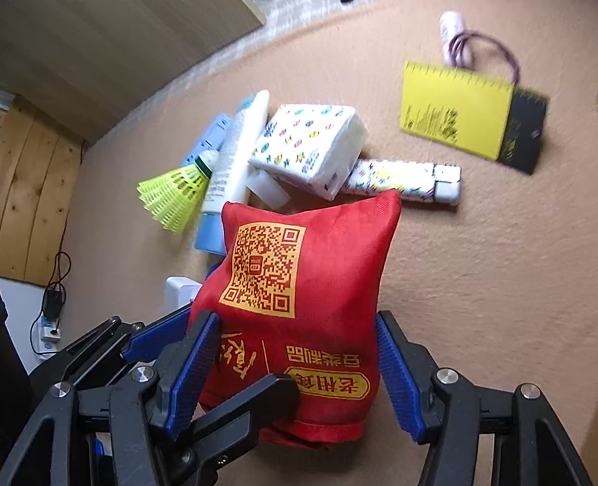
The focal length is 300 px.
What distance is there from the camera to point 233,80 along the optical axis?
0.974 feet

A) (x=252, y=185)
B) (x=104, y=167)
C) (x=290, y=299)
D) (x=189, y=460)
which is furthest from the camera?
(x=104, y=167)

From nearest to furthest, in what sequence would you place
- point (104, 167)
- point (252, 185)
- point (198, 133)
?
point (252, 185) < point (198, 133) < point (104, 167)

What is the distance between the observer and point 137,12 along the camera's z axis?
10.64 inches

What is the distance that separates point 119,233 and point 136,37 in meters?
0.292

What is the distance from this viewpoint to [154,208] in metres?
0.237

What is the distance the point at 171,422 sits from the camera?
61mm

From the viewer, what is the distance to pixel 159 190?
241 mm

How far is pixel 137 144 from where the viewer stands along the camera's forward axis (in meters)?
0.408

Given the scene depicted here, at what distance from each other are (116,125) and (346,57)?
1.704 feet

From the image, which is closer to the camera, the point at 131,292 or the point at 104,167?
the point at 131,292

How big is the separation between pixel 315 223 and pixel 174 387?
7.6 cm

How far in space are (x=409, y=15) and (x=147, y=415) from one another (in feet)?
0.990

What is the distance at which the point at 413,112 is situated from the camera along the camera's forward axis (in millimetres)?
172

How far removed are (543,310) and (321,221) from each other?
0.128 metres

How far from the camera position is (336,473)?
0.155m

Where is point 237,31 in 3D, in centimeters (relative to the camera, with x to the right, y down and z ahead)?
(-7.7, -27.0, 30.9)

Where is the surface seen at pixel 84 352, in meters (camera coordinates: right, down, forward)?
(-0.118, 0.061, 0.128)

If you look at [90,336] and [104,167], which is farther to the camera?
[104,167]

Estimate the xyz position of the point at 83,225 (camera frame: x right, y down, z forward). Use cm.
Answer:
(-43.6, -3.3, 49.5)

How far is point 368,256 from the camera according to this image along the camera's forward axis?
0.104 meters

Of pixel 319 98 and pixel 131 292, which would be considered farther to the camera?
pixel 131 292
